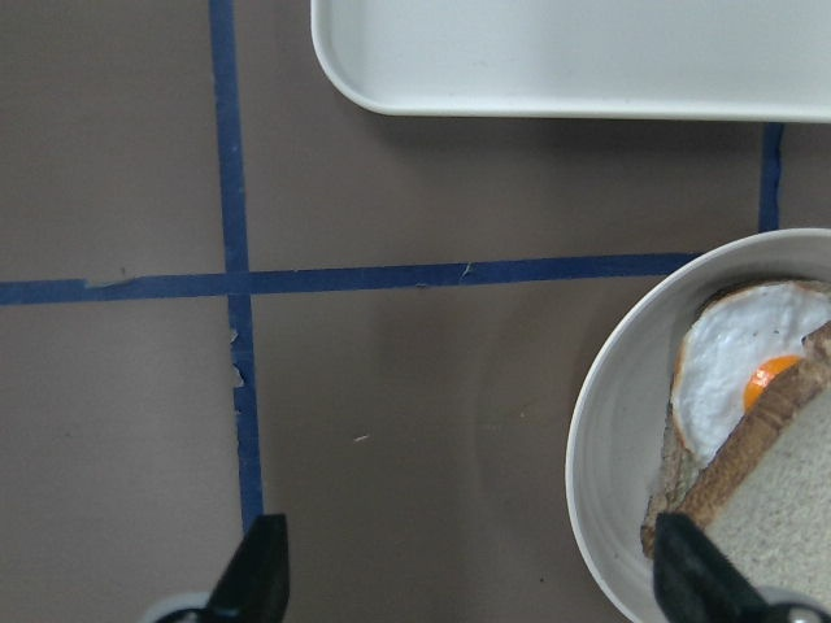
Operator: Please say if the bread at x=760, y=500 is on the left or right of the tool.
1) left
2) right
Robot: 2
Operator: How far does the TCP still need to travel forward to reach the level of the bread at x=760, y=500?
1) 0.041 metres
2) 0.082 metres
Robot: 2
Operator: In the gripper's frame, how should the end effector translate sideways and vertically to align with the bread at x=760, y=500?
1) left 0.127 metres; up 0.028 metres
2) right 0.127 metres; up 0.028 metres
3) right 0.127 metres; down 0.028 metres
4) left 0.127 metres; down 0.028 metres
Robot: 3
